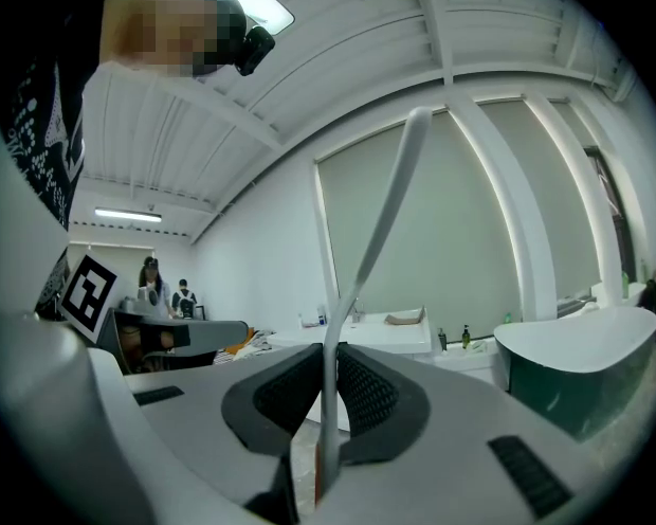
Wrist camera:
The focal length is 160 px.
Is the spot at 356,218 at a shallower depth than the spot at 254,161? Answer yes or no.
yes

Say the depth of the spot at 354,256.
approximately 1.47 metres

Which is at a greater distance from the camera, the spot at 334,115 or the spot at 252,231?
the spot at 252,231

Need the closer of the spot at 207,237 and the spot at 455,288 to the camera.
the spot at 455,288

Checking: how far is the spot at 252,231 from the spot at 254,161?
approximately 0.96 metres

